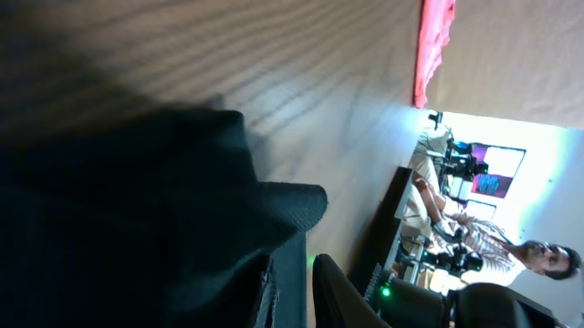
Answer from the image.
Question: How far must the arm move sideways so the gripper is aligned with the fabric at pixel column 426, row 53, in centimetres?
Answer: right by 16.9 cm

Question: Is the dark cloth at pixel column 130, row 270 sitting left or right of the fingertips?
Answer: left

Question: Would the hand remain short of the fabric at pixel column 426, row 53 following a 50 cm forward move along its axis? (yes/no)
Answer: no

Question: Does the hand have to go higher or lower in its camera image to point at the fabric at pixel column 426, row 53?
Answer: up

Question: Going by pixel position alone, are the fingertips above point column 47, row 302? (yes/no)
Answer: yes

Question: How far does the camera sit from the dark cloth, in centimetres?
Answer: approximately 6.2 cm

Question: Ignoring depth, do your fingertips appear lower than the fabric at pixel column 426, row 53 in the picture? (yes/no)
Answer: yes

